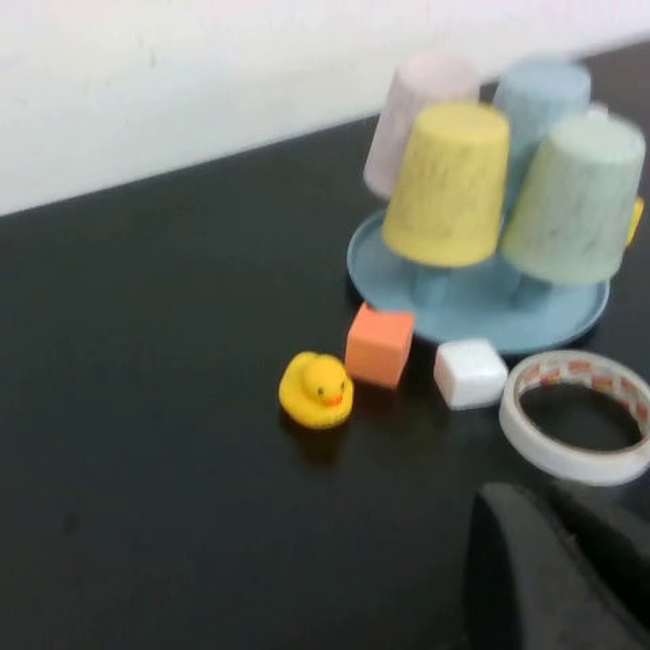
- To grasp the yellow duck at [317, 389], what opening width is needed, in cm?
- roughly 5 cm
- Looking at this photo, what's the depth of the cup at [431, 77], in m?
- roughly 0.57 m
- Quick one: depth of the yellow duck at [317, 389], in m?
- roughly 0.51 m
